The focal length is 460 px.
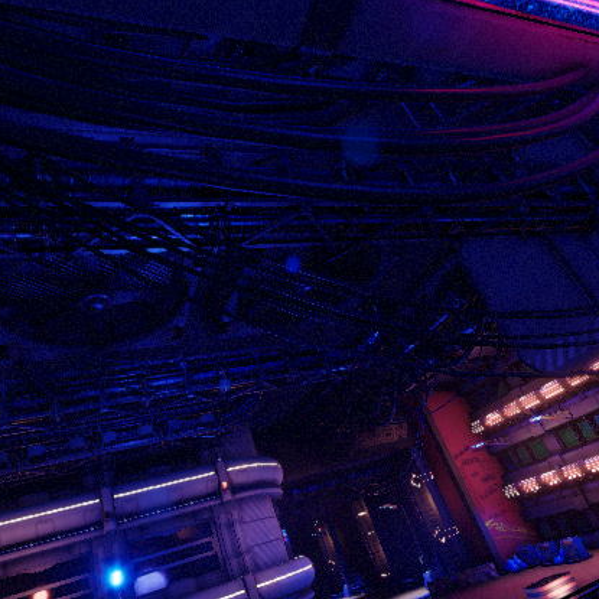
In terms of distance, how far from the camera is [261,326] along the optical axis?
3019 mm

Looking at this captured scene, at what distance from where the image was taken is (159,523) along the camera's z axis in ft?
60.0

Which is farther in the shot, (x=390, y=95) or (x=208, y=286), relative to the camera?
(x=208, y=286)

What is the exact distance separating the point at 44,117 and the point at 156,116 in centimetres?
729

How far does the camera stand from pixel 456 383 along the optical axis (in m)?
36.4

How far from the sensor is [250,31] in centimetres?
364

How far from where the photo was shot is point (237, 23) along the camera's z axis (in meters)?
3.55

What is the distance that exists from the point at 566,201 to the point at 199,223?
25.8 ft

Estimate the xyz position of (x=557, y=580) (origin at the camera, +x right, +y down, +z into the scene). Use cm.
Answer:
(1065, 1180, 1961)

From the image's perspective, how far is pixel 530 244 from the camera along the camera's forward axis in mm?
15129

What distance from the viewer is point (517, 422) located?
32908 mm

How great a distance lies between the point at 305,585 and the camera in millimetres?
19129

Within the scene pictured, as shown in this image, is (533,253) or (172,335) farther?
(533,253)

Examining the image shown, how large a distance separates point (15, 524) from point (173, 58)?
17645 mm

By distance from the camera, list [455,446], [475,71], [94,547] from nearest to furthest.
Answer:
[475,71] → [94,547] → [455,446]

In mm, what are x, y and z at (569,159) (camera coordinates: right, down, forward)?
(6611, -3414, 12553)

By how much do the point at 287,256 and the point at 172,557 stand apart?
44.9 ft

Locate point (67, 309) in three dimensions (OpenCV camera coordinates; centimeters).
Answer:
(-592, 27, 1116)

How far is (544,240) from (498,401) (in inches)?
870

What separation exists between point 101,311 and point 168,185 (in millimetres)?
5472

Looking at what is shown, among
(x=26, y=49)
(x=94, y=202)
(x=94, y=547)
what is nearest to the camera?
(x=26, y=49)

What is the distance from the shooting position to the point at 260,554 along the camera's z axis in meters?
19.1

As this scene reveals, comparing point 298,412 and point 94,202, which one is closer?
point 94,202
